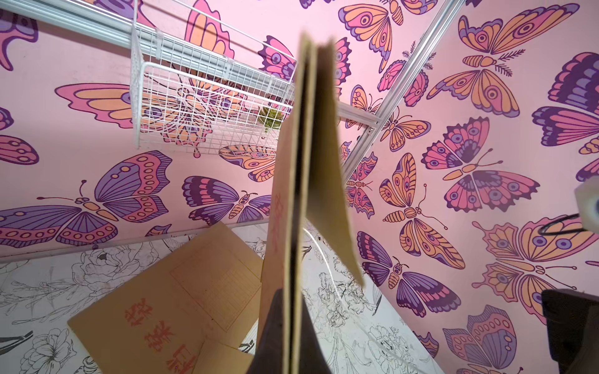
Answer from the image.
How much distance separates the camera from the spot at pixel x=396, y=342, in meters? 0.566 meters
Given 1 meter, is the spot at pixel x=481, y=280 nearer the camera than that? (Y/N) Y
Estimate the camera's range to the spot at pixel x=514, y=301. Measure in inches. 19.2 inches
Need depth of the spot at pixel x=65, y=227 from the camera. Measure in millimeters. 393 millimeters
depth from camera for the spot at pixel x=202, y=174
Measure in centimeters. 49.0 centimeters
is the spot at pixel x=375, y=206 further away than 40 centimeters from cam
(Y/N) Y
